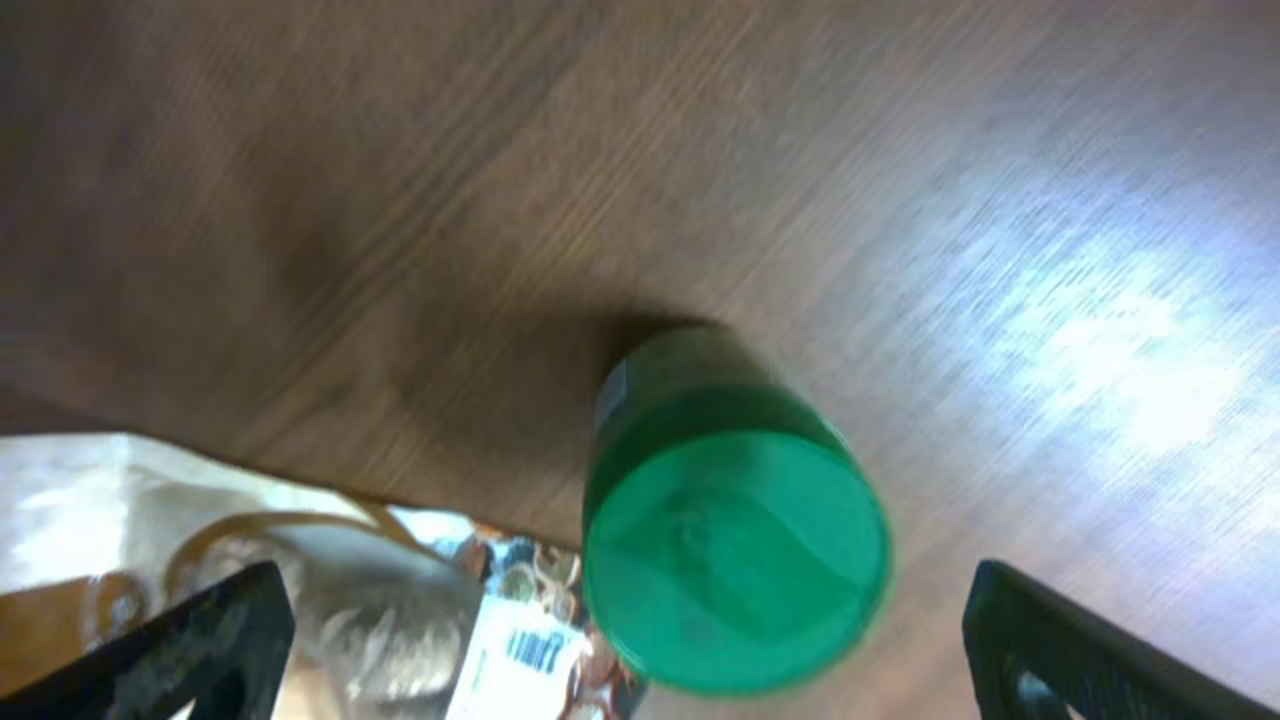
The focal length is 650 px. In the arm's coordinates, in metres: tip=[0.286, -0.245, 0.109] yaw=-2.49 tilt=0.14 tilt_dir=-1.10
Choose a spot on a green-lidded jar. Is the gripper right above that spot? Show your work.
Green-lidded jar: pixel (739, 529)
Where the gripper would land: (629, 484)
Offset right in the picture ≈ 0.022 m
Offset up in the picture ≈ -0.009 m
Picture right, in the arm's axes = (cos(yaw), sin(yaw)) = (cos(-2.49), sin(-2.49)) = (-0.795, -0.606)
Picture up, in the arm's axes = (-sin(yaw), cos(yaw)) = (0.606, -0.795)
Move = offset right * picture right + offset up * picture up = 0.022 * (-0.795, -0.606) + (-0.009) * (0.606, -0.795) = (-0.023, -0.006) m
Target = tip + move = (0.286, -0.245) + (-0.023, -0.006) = (0.263, -0.251) m
Distance to move = sqrt((-0.023)^2 + (-0.006)^2) = 0.024 m
Lined up (within 0.02 m)? 0.024 >= 0.02, so no
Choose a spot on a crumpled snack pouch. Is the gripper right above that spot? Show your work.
Crumpled snack pouch: pixel (303, 561)
Where the gripper would land: (629, 484)
Offset right in the picture ≈ -0.104 m
Offset up in the picture ≈ -0.060 m
Picture right, in the arm's axes = (cos(yaw), sin(yaw)) = (cos(-2.49), sin(-2.49)) = (-0.795, -0.606)
Picture up, in the arm's axes = (-sin(yaw), cos(yaw)) = (0.606, -0.795)
Move = offset right * picture right + offset up * picture up = -0.104 * (-0.795, -0.606) + (-0.060) * (0.606, -0.795) = (0.046, 0.111) m
Target = tip + move = (0.286, -0.245) + (0.046, 0.111) = (0.332, -0.134) m
Distance to move = sqrt(0.046^2 + 0.111^2) = 0.120 m
Lined up (within 0.02 m)? 0.120 >= 0.02, so no
